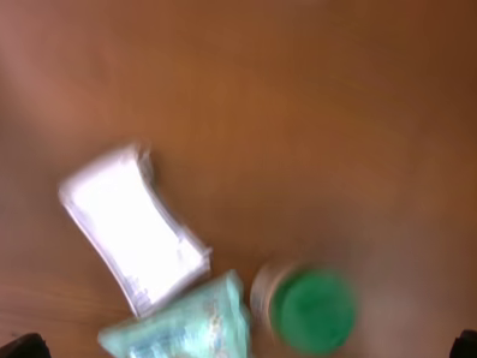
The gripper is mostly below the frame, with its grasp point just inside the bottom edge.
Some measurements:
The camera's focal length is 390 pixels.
How far is the green round cap at (x=312, y=311) displaced sideways from the gripper fingers? Tell me briefly. It comes to 4.6 cm right.
How far are the pincers' tips from the green pouch at (x=178, y=347)? Tell me briefly. The gap is 22.9 cm.
Forward distance along the gripper's pointing direction, fingertips to the green round cap at (x=312, y=311)? Tell me briefly. 16.6 cm more.
